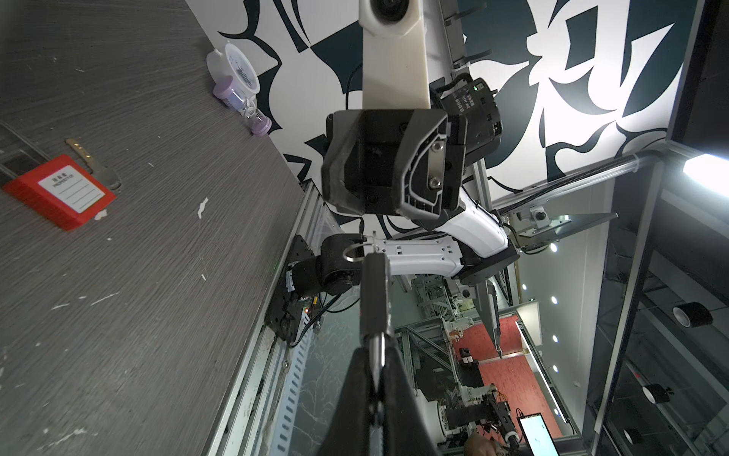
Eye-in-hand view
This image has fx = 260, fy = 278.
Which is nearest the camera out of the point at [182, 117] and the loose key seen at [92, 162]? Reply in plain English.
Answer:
Of the point at [182, 117] and the loose key seen at [92, 162], the camera is closer to the loose key seen at [92, 162].
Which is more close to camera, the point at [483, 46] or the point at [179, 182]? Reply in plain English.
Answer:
Out of the point at [483, 46] and the point at [179, 182], closest to the camera is the point at [179, 182].
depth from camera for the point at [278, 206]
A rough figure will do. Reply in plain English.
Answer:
The range from the camera to the point at [278, 206] is 21 in.
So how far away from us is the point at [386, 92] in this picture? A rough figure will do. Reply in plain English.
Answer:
The range from the camera to the point at [386, 92] is 7 in.
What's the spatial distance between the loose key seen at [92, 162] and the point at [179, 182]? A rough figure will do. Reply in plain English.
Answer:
The segment joining the loose key seen at [92, 162] and the point at [179, 182] has a length of 3 in.
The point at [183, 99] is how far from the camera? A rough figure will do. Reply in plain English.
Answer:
From the viewpoint of this photo, the point at [183, 99] is 15 in away.
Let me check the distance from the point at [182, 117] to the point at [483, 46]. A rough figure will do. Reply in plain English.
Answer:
From the point at [182, 117] to the point at [483, 46] it is 23 in.
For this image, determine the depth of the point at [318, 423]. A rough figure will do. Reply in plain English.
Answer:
Looking through the camera, the point at [318, 423] is about 17 in away.
